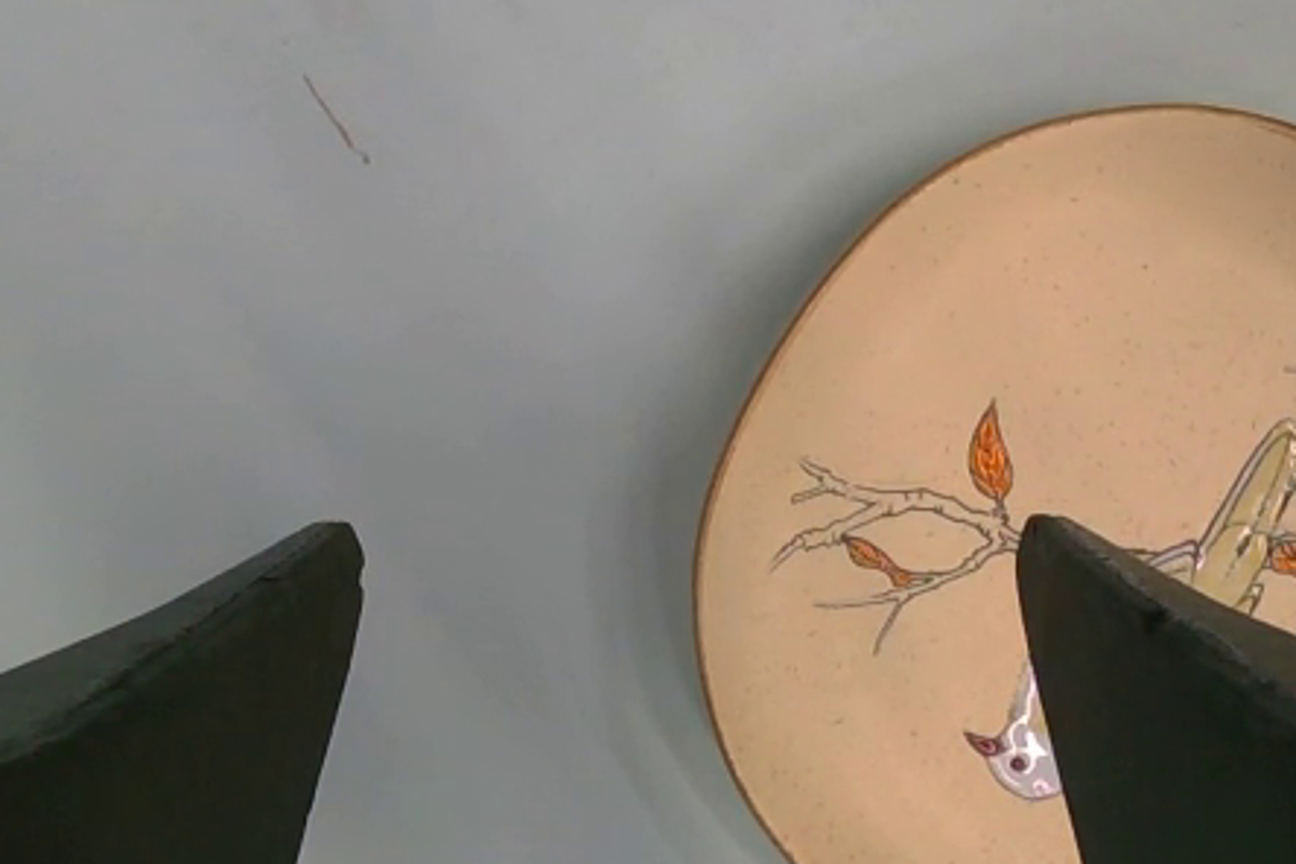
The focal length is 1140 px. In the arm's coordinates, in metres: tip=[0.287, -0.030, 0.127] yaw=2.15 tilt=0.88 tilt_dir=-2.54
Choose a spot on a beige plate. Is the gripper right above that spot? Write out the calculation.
Beige plate: pixel (1192, 331)
Where the gripper would land: (708, 497)
Error right in the picture ~ 0.109 m
Error up in the picture ~ 0.035 m
Picture right, in the arm's axes = (cos(yaw), sin(yaw)) = (cos(2.15), sin(2.15)) = (-0.547, 0.837)
Picture up, in the arm's axes = (-sin(yaw), cos(yaw)) = (-0.837, -0.547)
Move = error right * picture right + error up * picture up = 0.109 * (-0.547, 0.837) + 0.035 * (-0.837, -0.547) = (-0.089, 0.072) m
Goal = tip + move = (0.287, -0.030) + (-0.089, 0.072) = (0.198, 0.042) m
Distance to move = sqrt((-0.089)**2 + 0.072**2) = 0.114 m
Lined up (within 0.02 m)? 0.114 >= 0.02, so no
